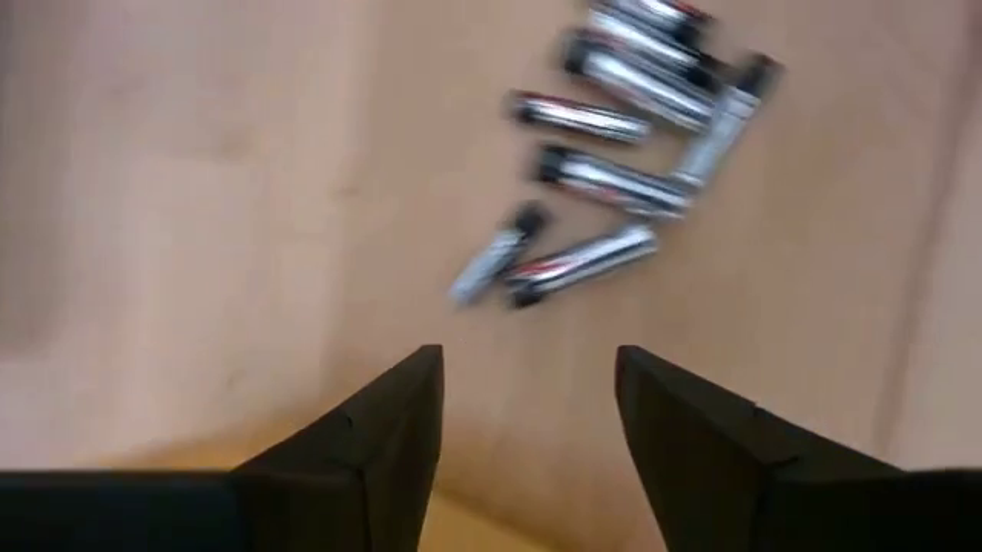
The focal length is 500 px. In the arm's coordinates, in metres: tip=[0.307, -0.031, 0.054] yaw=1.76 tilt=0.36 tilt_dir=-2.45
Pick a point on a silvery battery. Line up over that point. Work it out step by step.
Silvery battery: at (537, 278)
Where the gripper would land: (558, 329)
Gap right in the picture ≈ -0.006 m
Gap up in the picture ≈ 0.017 m
Picture right, in the arm's axes = (cos(yaw), sin(yaw)) = (cos(1.76), sin(1.76)) = (-0.188, 0.982)
Picture up, in the arm's axes = (-sin(yaw), cos(yaw)) = (-0.982, -0.188)
Move = gap right × picture right + gap up × picture up = -0.006 × (-0.188, 0.982) + 0.017 × (-0.982, -0.188) = (-0.016, -0.009) m
New position = tip + move = (0.307, -0.031) + (-0.016, -0.009) = (0.291, -0.040) m
Distance to move = √((-0.016)² + (-0.009)²) = 0.018 m
Lined up before moving (within 0.02 m)? 0.018 < 0.02, so yes
